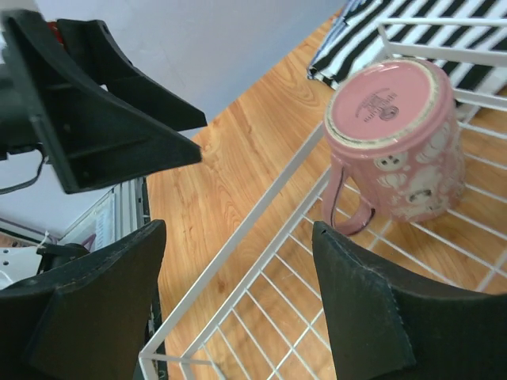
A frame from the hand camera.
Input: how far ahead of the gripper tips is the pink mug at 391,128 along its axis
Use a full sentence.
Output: Depth-wise, along the approach, the pink mug at 391,128 lies in front of the fingers by 7.4 cm.
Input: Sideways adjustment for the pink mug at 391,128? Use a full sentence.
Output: Laterally, the pink mug at 391,128 lies away from the gripper tips by 9.6 cm to the right.
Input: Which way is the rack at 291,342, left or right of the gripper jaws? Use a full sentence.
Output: Horizontally, the rack at 291,342 is offset from the gripper to the right.
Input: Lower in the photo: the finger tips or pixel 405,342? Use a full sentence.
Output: Pixel 405,342 is lower in the photo.
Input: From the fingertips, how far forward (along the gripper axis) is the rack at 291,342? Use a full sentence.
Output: The axial distance from the jaws to the rack at 291,342 is 0.6 cm.
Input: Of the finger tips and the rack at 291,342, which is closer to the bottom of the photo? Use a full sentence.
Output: The rack at 291,342 is nearer the bottom of the photo than the finger tips.
